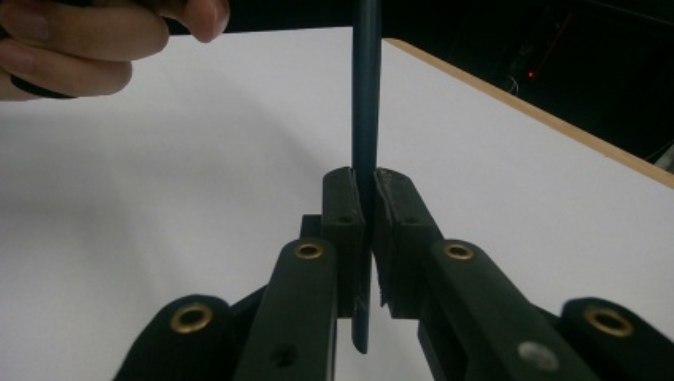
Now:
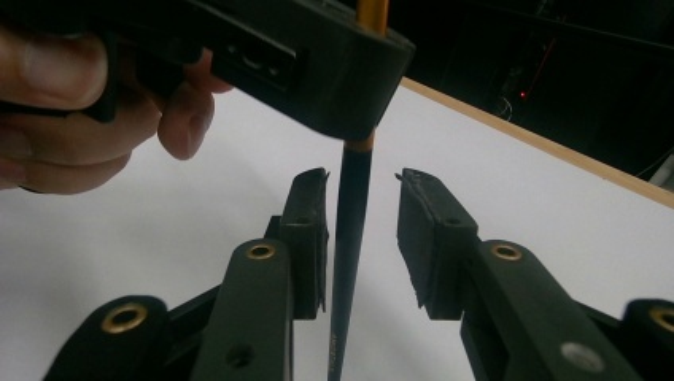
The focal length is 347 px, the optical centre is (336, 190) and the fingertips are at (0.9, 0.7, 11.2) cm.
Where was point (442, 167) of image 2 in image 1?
[444, 139]
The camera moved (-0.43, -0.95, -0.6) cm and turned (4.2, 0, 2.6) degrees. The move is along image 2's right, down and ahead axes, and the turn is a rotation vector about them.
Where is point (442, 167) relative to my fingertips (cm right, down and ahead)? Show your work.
Same point in image 1: (444, 139)
Lens distortion: small
With the camera's turn undone = (444, 139) rotated by (-4.2, 0, -2.6) degrees = (441, 160)
Shift in y = 160 - 167 = -7 px, too small to triangulate
Depth by eye ~ 33.6 cm
Right of the camera = (x - centre x) * depth / focal length = (442 - 336) * 33.6 / 347 = 10.3 cm
Down from the camera = (y - centre y) * depth / focal length = (167 - 190) * 33.6 / 347 = -2.2 cm
Offset = (right, down, depth) - fingertips = (10.3, -2.2, 33.6) - (0.9, 0.7, 11.2) = (9.4, -2.9, 22.4) cm
Would the fingertips close on that exact spot? no
